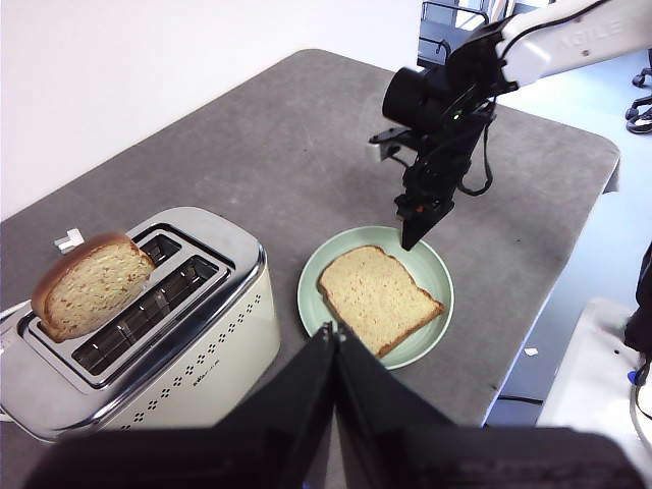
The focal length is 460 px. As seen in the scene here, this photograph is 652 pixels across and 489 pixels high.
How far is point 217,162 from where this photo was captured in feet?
2.920

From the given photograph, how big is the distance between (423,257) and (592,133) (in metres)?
0.513

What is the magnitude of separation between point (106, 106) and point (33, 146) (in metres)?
0.147

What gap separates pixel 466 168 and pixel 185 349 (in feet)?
1.203

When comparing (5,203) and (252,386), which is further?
(5,203)

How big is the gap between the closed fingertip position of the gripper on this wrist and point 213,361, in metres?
0.341

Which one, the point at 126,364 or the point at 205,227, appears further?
the point at 205,227

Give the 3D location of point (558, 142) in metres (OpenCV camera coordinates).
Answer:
(0.438, -0.200, 0.903)

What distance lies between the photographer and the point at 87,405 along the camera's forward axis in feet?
1.176

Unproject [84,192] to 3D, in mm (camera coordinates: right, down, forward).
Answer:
(-449, -96, 838)

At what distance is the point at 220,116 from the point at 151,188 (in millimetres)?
260

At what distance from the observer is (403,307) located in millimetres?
612

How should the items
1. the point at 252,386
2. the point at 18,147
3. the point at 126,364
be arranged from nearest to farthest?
the point at 126,364 → the point at 252,386 → the point at 18,147

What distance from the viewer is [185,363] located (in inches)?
16.01

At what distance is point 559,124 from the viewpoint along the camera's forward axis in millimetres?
948

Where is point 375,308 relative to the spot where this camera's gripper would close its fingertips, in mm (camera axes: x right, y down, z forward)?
(56, 57, 478)

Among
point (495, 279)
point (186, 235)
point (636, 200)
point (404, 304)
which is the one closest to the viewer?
point (186, 235)

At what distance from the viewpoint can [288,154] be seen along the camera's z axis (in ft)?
2.962

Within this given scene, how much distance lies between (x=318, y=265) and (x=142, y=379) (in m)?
0.332

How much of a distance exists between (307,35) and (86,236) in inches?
31.63

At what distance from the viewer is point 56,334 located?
0.404m

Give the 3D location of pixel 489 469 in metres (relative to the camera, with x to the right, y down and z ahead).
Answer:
(0.017, 0.025, 0.052)

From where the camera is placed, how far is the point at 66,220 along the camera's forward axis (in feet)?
2.574

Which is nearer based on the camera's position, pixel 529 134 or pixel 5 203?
pixel 5 203

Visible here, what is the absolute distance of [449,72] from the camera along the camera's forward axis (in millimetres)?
486

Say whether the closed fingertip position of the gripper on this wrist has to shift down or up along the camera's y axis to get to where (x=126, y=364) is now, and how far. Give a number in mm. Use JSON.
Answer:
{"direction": "down", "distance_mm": 71}

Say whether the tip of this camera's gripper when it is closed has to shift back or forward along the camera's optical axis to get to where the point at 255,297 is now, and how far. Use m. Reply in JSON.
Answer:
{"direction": "forward", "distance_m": 0.331}
